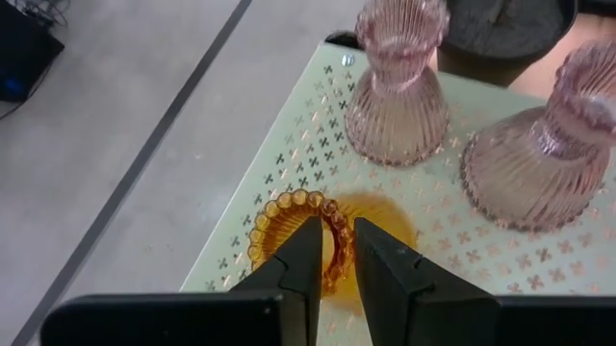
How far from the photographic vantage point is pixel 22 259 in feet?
4.63

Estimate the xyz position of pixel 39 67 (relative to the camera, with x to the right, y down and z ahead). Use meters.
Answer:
(-1.545, -0.622, 1.760)

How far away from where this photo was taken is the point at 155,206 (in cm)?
133.9

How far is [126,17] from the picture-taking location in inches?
71.71

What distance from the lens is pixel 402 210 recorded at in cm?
20.0

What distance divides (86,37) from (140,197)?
1.19 m

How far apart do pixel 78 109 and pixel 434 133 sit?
199.5 cm

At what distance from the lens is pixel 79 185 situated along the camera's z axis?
4.844 feet

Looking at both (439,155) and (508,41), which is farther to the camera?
(508,41)

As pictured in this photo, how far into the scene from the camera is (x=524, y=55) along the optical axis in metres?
0.29

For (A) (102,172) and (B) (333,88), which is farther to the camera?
(A) (102,172)

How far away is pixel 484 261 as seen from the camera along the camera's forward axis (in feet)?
0.59

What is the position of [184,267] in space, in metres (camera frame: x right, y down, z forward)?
(-0.495, 0.358, 1.217)

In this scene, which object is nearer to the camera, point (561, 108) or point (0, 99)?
point (561, 108)

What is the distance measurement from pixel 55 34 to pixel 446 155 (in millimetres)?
2564

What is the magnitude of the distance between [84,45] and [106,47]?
0.575 ft

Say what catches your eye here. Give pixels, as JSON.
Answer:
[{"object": "amber holder", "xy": [286, 233]}]

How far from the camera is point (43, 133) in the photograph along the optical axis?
65.05 inches
